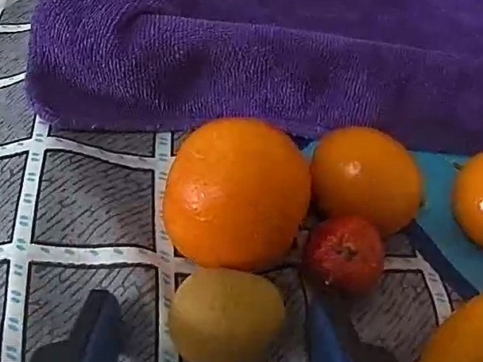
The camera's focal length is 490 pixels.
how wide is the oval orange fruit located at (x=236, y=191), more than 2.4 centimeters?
yes
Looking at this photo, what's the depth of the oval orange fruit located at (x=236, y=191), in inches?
4.5
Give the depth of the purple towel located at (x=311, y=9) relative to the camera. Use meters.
0.225
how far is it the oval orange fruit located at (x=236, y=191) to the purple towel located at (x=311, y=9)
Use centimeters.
14.6
